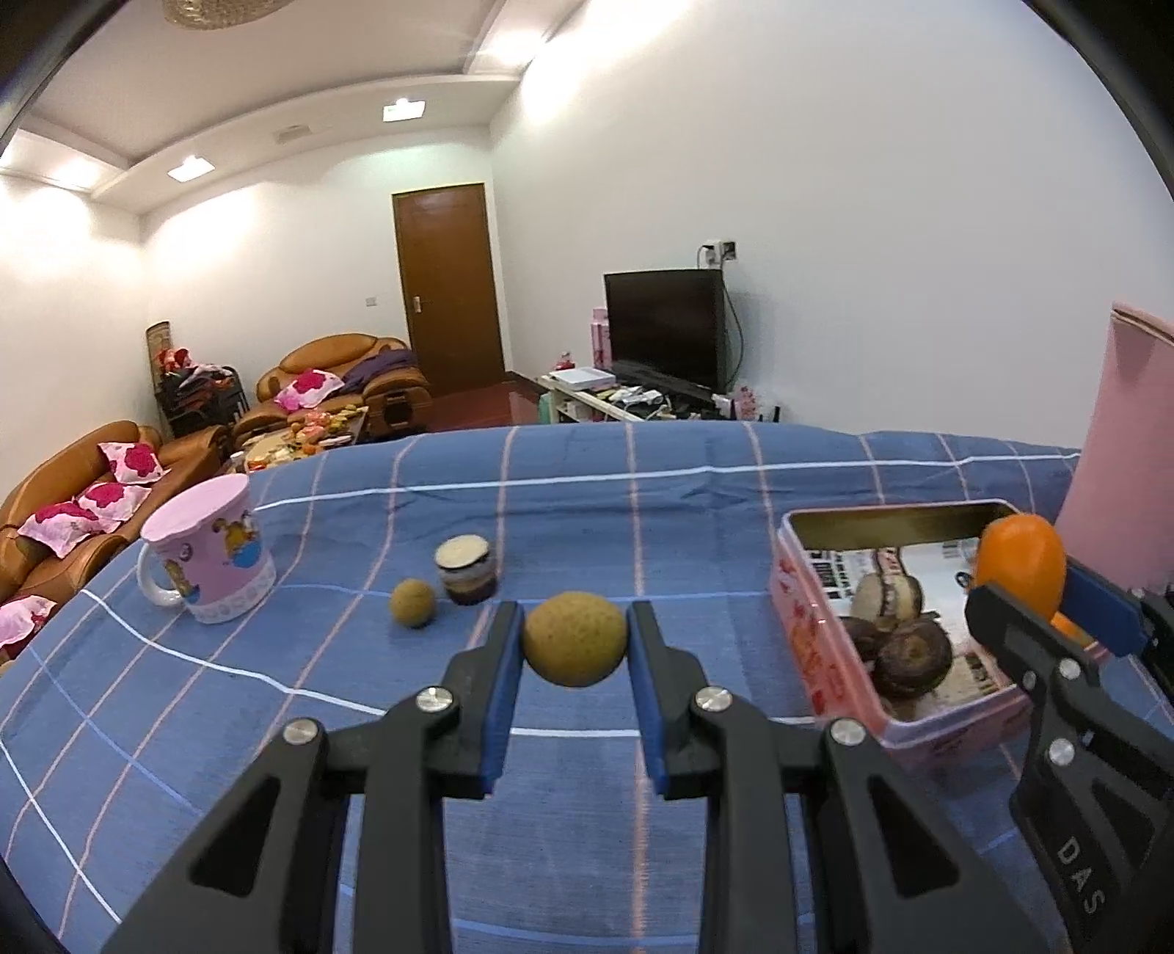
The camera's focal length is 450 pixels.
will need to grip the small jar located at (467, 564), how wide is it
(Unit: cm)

3.4 cm.

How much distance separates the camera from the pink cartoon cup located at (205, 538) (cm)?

22.6 cm.

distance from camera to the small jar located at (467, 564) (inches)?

9.9 in.

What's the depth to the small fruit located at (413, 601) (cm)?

23.9 cm.

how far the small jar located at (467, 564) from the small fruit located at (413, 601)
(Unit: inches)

1.5 in.

